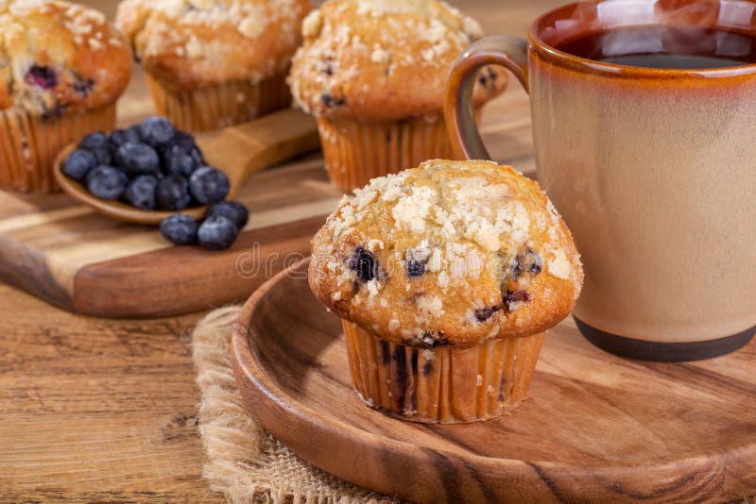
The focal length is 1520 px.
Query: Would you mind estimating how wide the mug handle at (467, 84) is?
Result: approx. 2.6cm
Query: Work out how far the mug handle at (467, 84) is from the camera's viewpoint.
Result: approx. 50.9cm
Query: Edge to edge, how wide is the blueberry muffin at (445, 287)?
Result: approx. 7.9cm
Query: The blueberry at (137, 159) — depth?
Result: approx. 58.7cm
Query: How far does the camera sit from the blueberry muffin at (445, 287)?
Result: approx. 43.7cm
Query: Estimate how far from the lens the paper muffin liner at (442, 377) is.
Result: approx. 45.1cm
